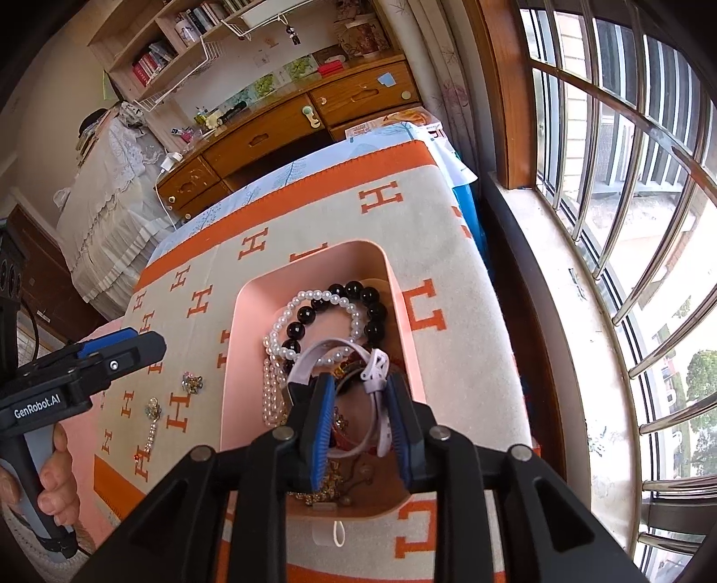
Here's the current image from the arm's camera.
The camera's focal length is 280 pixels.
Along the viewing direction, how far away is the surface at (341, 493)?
14.5cm, roughly.
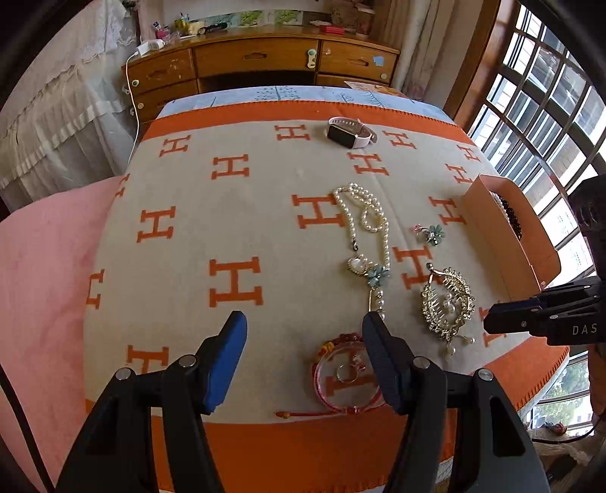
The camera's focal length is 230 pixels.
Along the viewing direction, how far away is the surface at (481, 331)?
18.2cm, roughly.
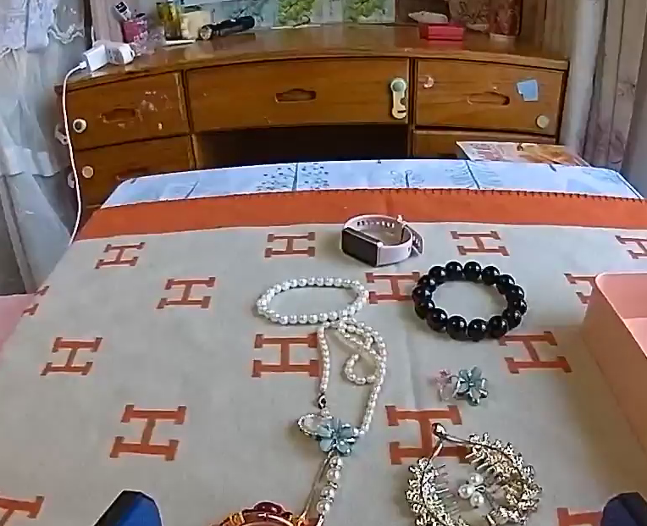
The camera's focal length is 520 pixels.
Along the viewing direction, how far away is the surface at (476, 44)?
110.2cm, roughly.
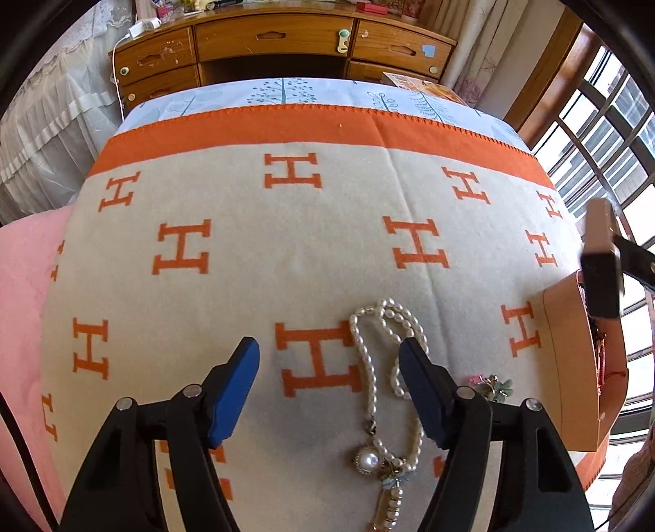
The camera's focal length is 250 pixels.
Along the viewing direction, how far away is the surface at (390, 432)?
12.8cm, roughly.
